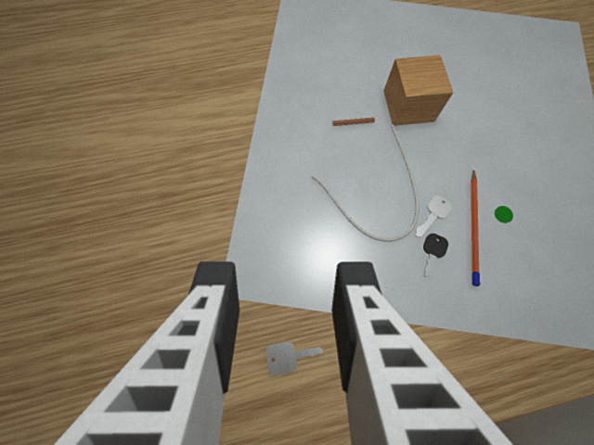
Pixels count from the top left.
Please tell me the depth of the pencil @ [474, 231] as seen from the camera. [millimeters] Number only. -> 365
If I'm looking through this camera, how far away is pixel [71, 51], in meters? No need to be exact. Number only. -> 0.44
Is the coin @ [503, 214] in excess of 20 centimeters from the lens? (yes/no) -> Yes.
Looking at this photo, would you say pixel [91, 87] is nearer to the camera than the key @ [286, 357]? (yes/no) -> No.
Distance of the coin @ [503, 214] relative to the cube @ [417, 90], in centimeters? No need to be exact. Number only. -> 16
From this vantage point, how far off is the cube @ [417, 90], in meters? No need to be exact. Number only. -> 0.37
